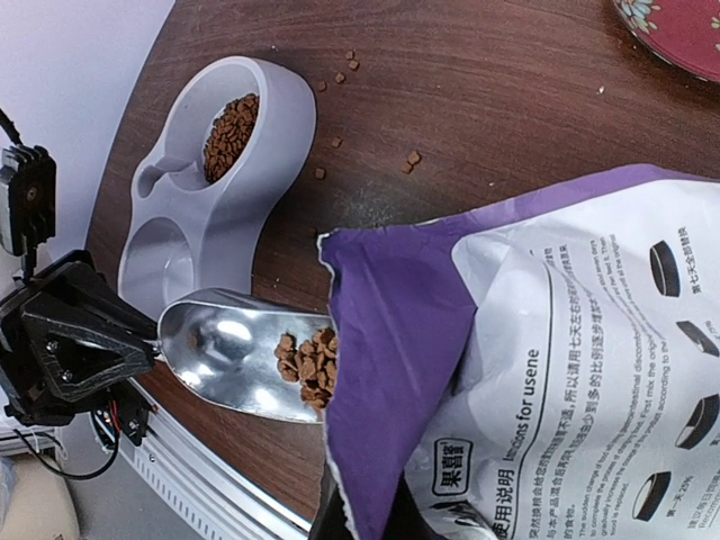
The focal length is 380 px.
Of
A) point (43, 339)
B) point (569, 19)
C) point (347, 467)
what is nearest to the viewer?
point (347, 467)

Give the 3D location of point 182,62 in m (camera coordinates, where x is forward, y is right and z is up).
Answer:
(0.408, -0.238, 0.267)

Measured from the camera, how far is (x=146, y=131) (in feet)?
1.393

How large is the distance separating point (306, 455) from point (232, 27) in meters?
0.465

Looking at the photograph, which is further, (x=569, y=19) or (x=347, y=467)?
(x=569, y=19)

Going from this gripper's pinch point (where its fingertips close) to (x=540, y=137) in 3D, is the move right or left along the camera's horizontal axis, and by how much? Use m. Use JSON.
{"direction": "right", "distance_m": 0.120}

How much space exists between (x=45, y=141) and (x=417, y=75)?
1.700 ft

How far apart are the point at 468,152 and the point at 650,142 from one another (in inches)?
5.32

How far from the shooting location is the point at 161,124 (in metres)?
0.411

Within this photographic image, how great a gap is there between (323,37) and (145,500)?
592mm

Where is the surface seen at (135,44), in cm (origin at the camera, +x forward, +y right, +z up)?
(43.6, -34.8, 33.7)

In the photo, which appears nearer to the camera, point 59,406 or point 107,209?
point 59,406

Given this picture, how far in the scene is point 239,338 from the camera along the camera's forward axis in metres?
0.168

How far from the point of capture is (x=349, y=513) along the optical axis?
63mm

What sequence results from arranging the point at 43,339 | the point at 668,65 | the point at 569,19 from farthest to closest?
the point at 569,19, the point at 668,65, the point at 43,339

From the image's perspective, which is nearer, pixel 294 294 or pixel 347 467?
pixel 347 467

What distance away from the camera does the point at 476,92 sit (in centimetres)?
25.7

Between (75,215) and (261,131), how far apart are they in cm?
40.7

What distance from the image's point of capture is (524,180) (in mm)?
240

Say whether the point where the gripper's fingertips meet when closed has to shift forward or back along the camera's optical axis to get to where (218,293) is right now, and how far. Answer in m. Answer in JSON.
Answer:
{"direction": "forward", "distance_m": 0.076}

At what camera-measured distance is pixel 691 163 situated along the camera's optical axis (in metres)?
0.189

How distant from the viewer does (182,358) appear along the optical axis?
0.557ft

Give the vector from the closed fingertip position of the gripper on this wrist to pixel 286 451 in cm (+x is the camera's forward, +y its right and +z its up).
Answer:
(21.1, -7.1, -10.6)

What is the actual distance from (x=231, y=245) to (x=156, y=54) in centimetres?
37.8

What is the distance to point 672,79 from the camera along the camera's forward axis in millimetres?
194

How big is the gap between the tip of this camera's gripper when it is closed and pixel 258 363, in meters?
0.094

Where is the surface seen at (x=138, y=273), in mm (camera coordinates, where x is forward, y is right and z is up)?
(349, -236, -7)
